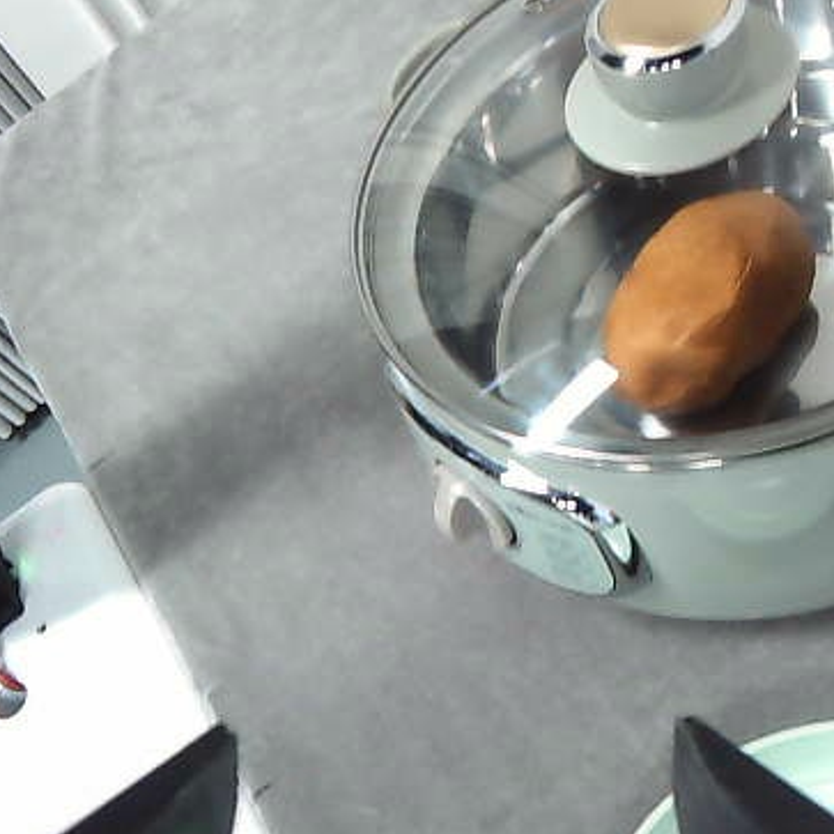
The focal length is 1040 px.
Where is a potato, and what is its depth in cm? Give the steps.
Pixel: (711, 297)
Edges: (616, 391), (797, 211)
Span in pixels = √((797 - 616)² + (391 - 211)²) = 255 px
Physical span ≈ 9.1 cm
Distance = focal length · physical span / span in pixels = 1040 · 9.1 / 255 = 37.1 cm
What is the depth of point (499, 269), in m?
0.448
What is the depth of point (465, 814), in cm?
41.0
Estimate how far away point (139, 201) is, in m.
0.662
